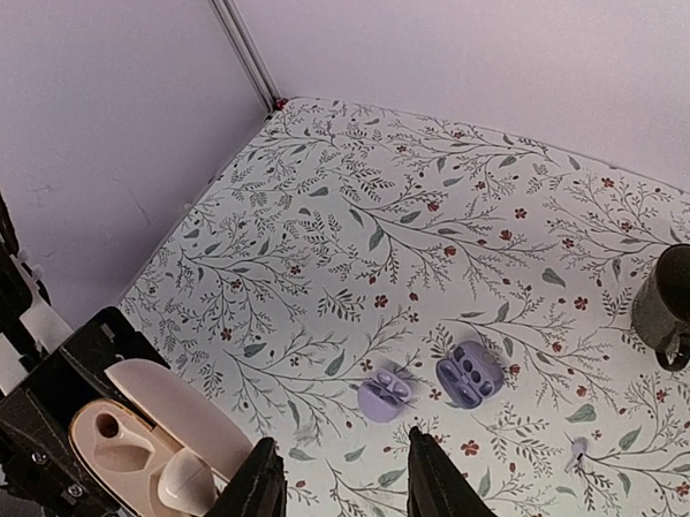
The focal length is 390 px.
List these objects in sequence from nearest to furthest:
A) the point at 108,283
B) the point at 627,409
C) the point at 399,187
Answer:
the point at 627,409, the point at 399,187, the point at 108,283

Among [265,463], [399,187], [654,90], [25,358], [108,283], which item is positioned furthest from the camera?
[108,283]

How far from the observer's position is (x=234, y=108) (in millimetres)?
738

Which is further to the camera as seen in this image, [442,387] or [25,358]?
[442,387]

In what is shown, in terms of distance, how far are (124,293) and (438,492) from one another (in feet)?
2.383

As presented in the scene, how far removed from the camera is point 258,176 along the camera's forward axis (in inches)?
25.46

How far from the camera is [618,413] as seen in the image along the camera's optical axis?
0.312 metres

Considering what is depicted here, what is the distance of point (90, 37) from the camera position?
1.458ft

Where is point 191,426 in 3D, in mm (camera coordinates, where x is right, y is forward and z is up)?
(-38, 87, -42)

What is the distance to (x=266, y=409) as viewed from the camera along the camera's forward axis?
0.427 meters

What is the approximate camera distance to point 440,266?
463 mm

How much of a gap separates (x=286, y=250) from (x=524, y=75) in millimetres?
409

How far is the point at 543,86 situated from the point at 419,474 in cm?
52.0

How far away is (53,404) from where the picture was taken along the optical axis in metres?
0.126

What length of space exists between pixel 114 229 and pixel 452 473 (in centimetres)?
69.3

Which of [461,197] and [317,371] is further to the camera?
[461,197]

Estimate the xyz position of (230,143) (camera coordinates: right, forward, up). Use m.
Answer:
(-0.235, 0.764, 0.237)

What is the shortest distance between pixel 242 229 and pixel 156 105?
0.280m

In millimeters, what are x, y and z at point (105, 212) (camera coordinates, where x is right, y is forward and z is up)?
(-410, 584, 78)

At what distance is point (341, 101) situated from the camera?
702 mm

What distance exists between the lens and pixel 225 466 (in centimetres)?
8.5

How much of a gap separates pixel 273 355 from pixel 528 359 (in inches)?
11.56

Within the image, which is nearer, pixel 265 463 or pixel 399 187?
pixel 265 463
